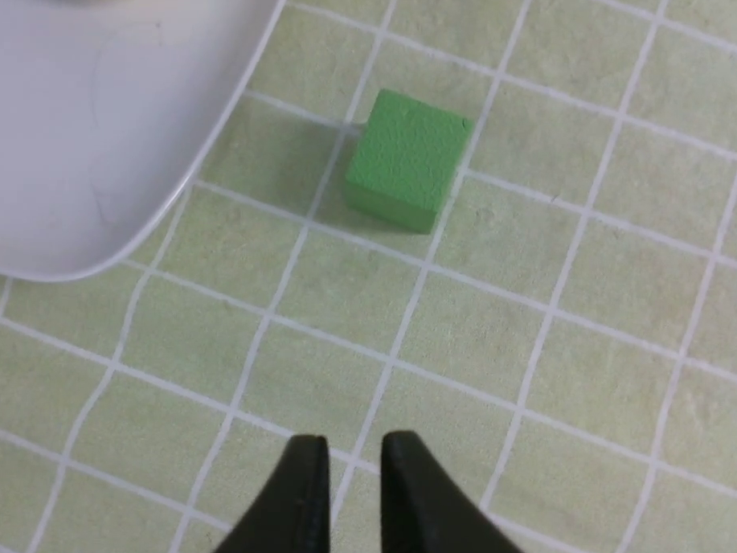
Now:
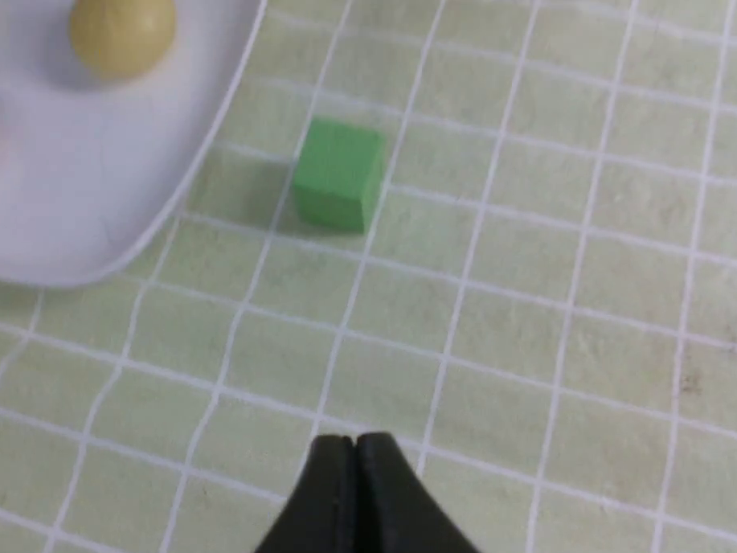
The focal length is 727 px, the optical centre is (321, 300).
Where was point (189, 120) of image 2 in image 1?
[215, 51]
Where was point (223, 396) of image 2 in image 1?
[236, 422]
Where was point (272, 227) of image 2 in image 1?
[311, 212]
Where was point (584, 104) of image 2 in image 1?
[732, 85]
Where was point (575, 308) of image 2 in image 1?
[687, 359]
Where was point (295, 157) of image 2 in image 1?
[347, 121]
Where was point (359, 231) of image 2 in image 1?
[423, 230]
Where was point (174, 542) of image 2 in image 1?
out of view
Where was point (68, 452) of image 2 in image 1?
[42, 478]
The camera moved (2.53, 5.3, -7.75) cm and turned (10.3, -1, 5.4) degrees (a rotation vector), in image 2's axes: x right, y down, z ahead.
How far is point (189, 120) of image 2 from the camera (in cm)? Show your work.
Same point in image 1: (215, 51)
Lens distortion: small
Corrected for the turn = (215, 51) rotated by (-10.3, 1, -5.4) degrees = (216, 200)
Parallax in y = 200 - 120 = 80 px
Pixels from centre = 200 - 300 = -100 px
Depth = (focal length * move down - pixels from centre * move ahead) / parallax = (727 * 5.3 - (-100) * (-7.75)) / 80 = (3853.1 - 775) / 80 = 3078.1 / 80 = 38.5 cm
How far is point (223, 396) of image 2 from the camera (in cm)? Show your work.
Same point in image 1: (236, 422)
Lens distortion: small
Corrected for the turn = (236, 422) rotated by (-10.3, 1, -5.4) degrees = (264, 569)
Parallax in y = 569 - 396 = 173 px
Pixels from centre = 569 - 300 = 269 px
Depth = (focal length * move down - pixels from centre * move ahead) / parallax = (727 * 5.3 - 269 * (-7.75)) / 173 = (3853.1 - (-2084.75)) / 173 = 5937.85 / 173 = 34.3 cm
